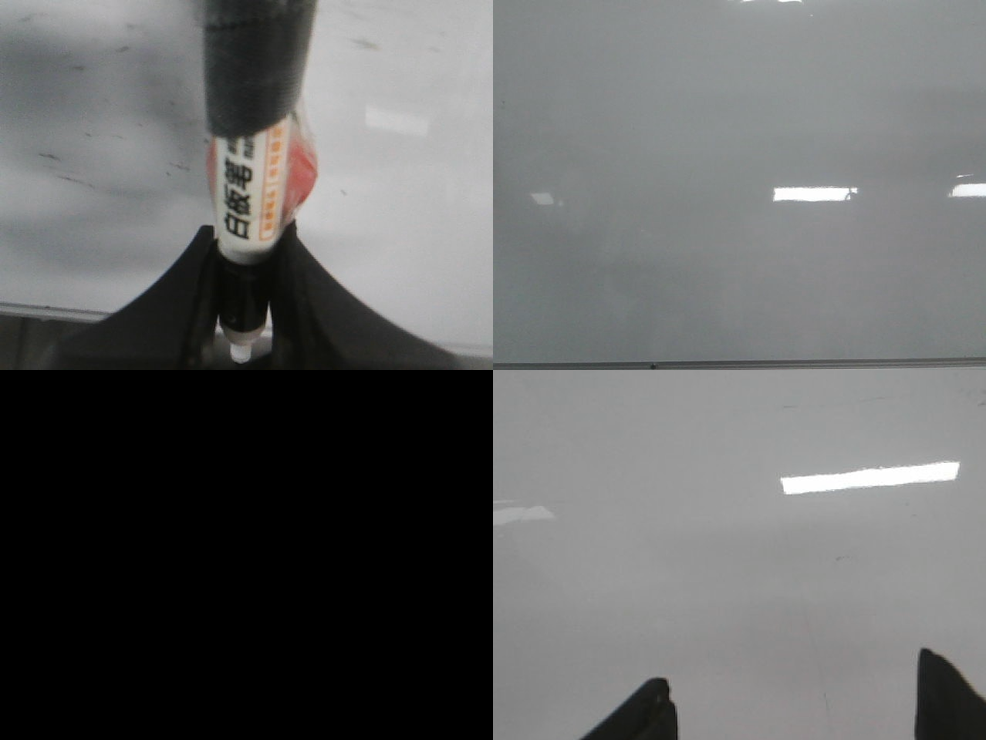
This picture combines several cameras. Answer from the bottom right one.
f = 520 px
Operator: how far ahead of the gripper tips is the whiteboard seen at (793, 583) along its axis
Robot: 22.8 centimeters
